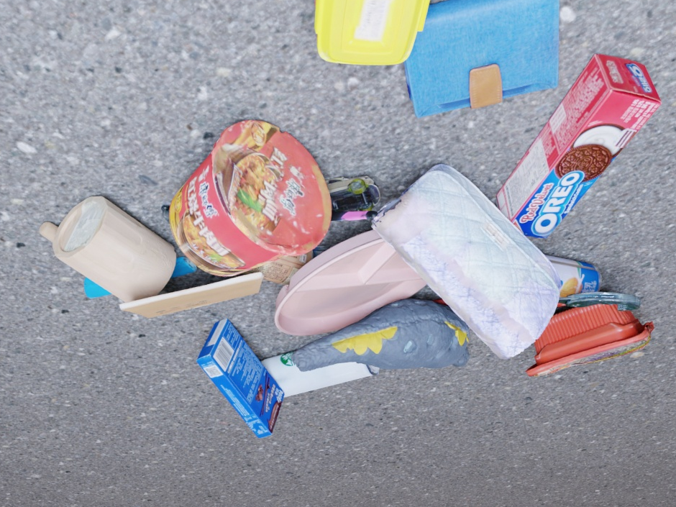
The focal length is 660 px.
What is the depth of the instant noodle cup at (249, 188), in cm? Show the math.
Edges: (168, 206), (331, 205)
True size: about 16.0 cm
Apparent size = sqrt((331 - 168)^2 + (206 - 205)^2) = 163 px
Depth = focal length * true size / apparent size = 660 * 16.0 / 163 = 64.8 cm
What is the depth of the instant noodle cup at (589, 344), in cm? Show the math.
Edges: (536, 351), (652, 322)
True size: about 16.8 cm
Apparent size = sqrt((652 - 536)^2 + (351 - 322)^2) = 120 px
Depth = focal length * true size / apparent size = 660 * 16.8 / 120 = 92.4 cm
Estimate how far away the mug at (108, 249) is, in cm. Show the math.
Edges: (46, 222), (151, 296)
True size: about 14.4 cm
Apparent size = sqrt((151 - 46)^2 + (296 - 222)^2) = 128 px
Depth = focal length * true size / apparent size = 660 * 14.4 / 128 = 74.2 cm
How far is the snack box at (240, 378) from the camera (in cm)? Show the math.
Edges: (209, 335), (276, 419)
True size: about 15.3 cm
Apparent size = sqrt((276 - 209)^2 + (419 - 335)^2) = 107 px
Depth = focal length * true size / apparent size = 660 * 15.3 / 107 = 94.4 cm
